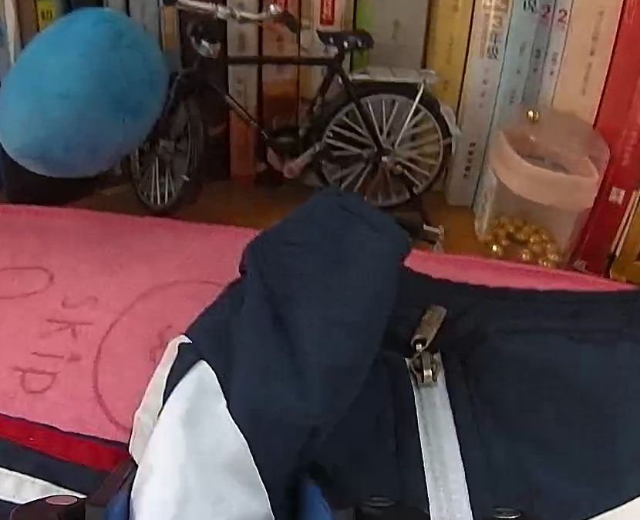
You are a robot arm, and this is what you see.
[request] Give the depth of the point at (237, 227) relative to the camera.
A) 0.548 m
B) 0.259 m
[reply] B
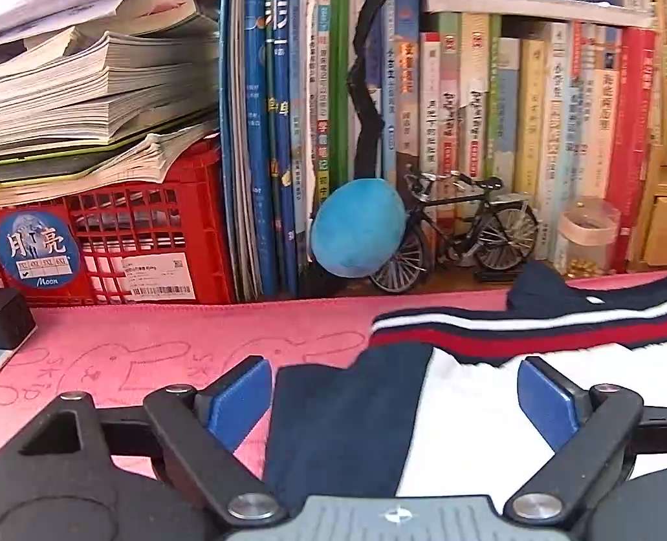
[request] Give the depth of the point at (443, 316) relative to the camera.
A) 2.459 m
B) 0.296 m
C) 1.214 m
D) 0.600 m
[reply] B
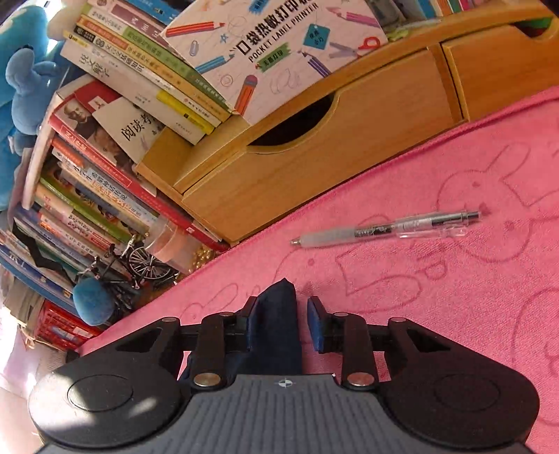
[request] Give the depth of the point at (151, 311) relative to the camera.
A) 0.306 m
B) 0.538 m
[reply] A
